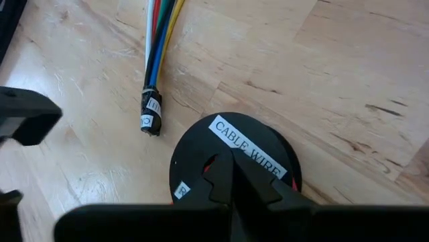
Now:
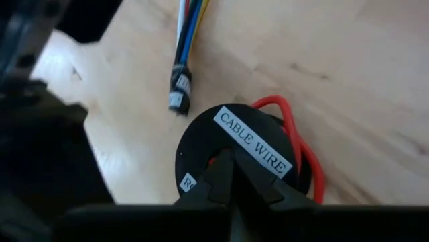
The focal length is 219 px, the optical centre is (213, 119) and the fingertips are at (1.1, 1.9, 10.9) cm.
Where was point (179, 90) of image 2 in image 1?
[149, 112]
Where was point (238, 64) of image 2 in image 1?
[202, 84]
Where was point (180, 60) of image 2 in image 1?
[149, 84]
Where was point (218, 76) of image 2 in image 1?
[185, 97]
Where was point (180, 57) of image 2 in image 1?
[149, 81]
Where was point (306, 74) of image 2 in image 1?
[260, 89]
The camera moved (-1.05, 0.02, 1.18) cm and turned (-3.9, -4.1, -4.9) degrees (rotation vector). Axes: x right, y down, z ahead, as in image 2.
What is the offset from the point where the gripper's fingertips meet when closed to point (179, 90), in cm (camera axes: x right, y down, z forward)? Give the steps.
Same point in image 1: (149, 112)
Lens distortion: small
Without the rotation = (149, 112) rotated by (3.9, 4.1, 4.9) degrees = (167, 93)
Disparity in x = 167 - 179 = -12 px
Pixels from centre = 167 - 213 = -46 px
Depth = (focal length * move right - pixels from centre * move ahead) / disparity = (219 * (-1.05) - (-46) * 1.18) / (-12) = (-229.95 - (-54.28)) / (-12) = -175.67 / (-12) = 14.6 cm
Right of the camera = (x - centre x) * depth / focal length = (179 - 213) * 14.6 / 219 = -2.3 cm
Down from the camera = (y - centre y) * depth / focal length = (90 - 119) * 14.6 / 219 = -1.9 cm
Offset = (right, down, depth) - fingertips = (-2.3, -1.9, 14.6) - (1.1, 1.9, 10.9) = (-3.4, -3.8, 3.7) cm
Would closing now pinch that exact spot? no
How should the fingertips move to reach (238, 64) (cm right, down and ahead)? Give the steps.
Same point in image 1: (202, 84)
Lens distortion: small
Without the rotation = (202, 84) rotated by (3.9, 4.1, 4.9) degrees = (221, 68)
Disparity in x = 221 - 238 = -17 px
Pixels from centre = 221 - 213 = 8 px
Depth = (focal length * move right - pixels from centre * move ahead) / disparity = (219 * (-1.05) - 8 * 1.18) / (-17) = (-229.95 - 9.44) / (-17) = -239.39 / (-17) = 14.1 cm
Right of the camera = (x - centre x) * depth / focal length = (238 - 213) * 14.1 / 219 = 1.6 cm
Down from the camera = (y - centre y) * depth / focal length = (64 - 119) * 14.1 / 219 = -3.5 cm
Offset = (right, down, depth) - fingertips = (1.6, -3.5, 14.1) - (1.1, 1.9, 10.9) = (0.5, -5.4, 3.2) cm
Would closing now pinch that exact spot? no
